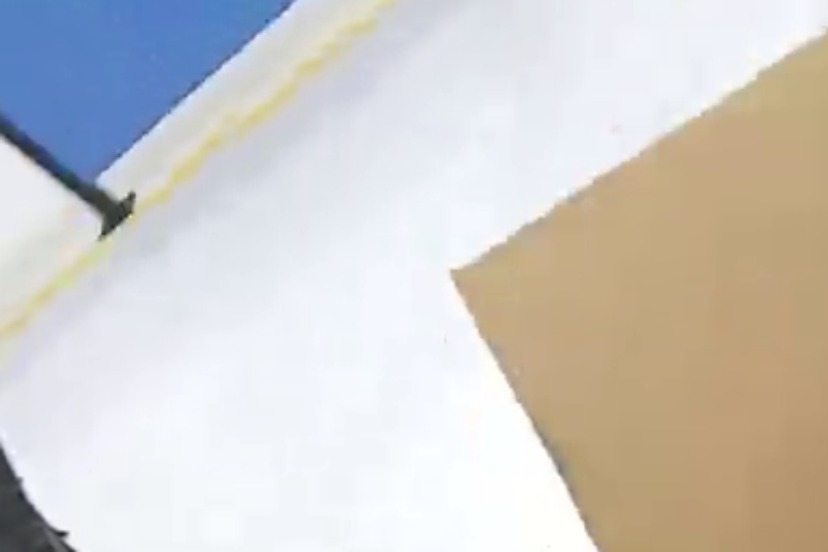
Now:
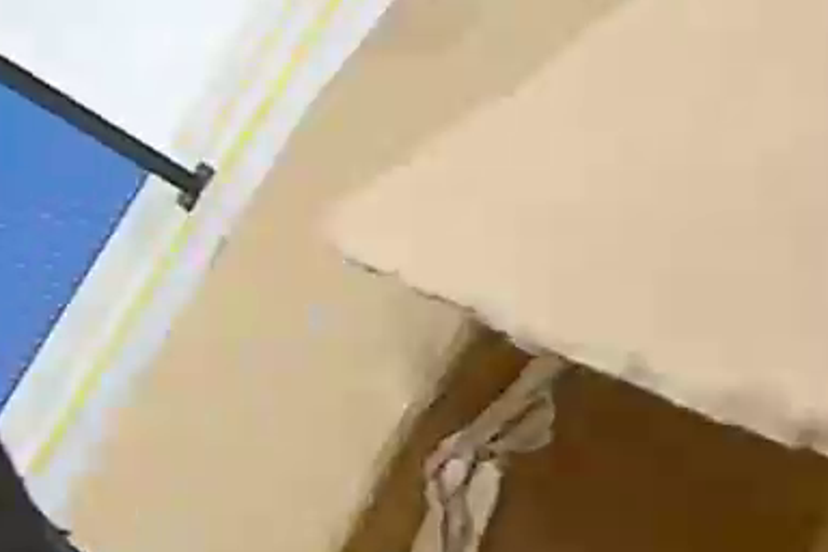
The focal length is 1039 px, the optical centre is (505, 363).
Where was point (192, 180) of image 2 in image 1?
out of view
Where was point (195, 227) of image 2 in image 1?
out of view
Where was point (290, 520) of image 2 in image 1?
out of view
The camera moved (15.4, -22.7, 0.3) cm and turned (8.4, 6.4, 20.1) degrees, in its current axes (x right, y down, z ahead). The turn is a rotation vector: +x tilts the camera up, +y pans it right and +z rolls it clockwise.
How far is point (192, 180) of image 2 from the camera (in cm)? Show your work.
In image 1: out of view, so can't triangulate
Estimated depth ~ 283.0 cm
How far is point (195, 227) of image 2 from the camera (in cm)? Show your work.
In image 1: out of view, so can't triangulate
Estimated depth ~ 269.1 cm
